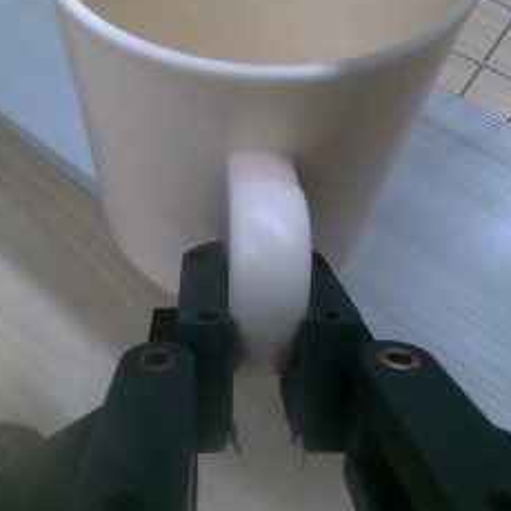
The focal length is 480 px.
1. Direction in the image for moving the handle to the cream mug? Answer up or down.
Up
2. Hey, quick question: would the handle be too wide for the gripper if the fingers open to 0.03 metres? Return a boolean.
False
